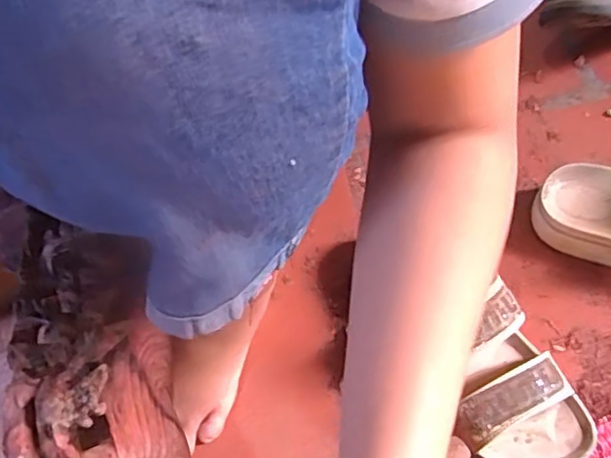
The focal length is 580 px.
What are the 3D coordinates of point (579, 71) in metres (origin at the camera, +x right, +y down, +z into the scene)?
(0.287, -0.163, 0.591)

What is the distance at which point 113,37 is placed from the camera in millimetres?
113

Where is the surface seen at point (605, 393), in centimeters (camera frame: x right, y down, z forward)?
(22.8, 12.5, 41.2)

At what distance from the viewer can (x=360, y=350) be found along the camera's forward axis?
0.896 feet

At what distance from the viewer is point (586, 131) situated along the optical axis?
0.550 metres

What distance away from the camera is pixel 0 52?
0.373 feet

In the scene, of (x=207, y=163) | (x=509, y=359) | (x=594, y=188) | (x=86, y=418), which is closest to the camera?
(x=207, y=163)

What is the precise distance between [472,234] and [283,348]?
0.245 m

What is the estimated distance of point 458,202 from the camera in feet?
0.874

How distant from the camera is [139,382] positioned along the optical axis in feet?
1.135

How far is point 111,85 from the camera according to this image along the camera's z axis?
12.2 centimetres

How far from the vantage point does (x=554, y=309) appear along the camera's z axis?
45.6 centimetres

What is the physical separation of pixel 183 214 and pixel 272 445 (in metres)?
0.299

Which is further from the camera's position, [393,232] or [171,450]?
[171,450]

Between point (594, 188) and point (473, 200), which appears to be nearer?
point (473, 200)

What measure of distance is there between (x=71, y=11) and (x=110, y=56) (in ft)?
0.034

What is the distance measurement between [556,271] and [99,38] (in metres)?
0.445

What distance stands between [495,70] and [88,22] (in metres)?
0.201

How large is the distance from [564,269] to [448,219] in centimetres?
26.3

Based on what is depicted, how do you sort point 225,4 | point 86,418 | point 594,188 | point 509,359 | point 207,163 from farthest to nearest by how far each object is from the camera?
point 594,188, point 509,359, point 86,418, point 207,163, point 225,4

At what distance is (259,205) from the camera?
0.634 ft

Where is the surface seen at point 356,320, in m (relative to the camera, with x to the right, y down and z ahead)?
(0.026, 0.047, 0.287)

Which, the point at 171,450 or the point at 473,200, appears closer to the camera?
the point at 473,200
